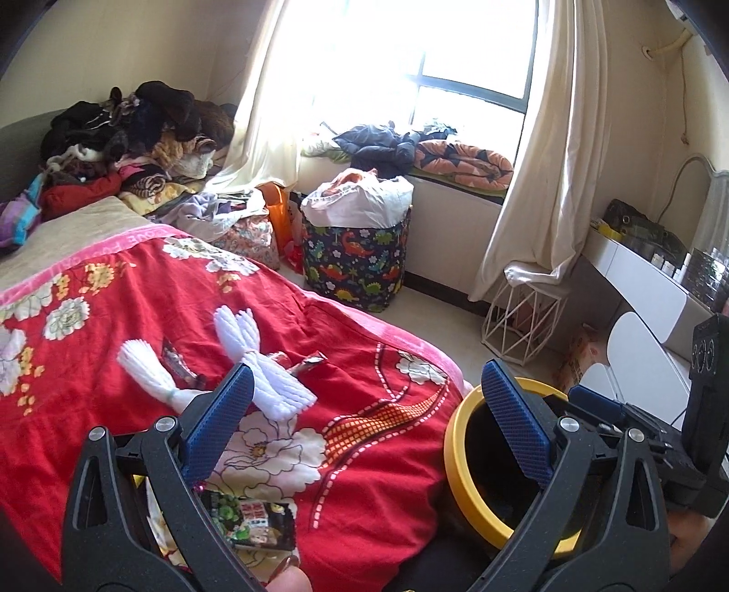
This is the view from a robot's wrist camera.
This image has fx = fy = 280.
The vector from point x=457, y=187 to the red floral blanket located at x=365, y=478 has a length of 5 ft.
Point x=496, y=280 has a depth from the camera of 4 ft.
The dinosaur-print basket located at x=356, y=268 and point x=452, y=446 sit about 3 ft from each other.
